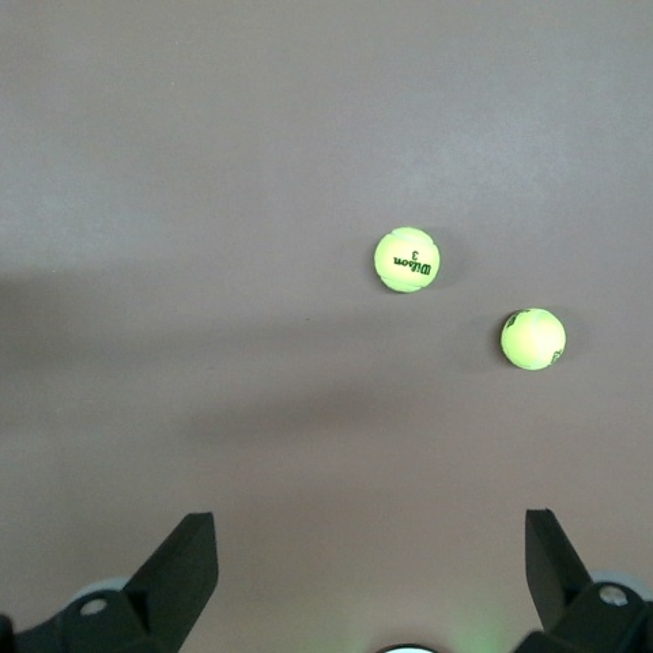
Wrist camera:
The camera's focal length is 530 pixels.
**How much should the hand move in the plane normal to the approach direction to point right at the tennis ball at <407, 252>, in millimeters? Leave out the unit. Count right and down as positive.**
(16, -93)

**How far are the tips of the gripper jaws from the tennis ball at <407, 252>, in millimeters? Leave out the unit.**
398

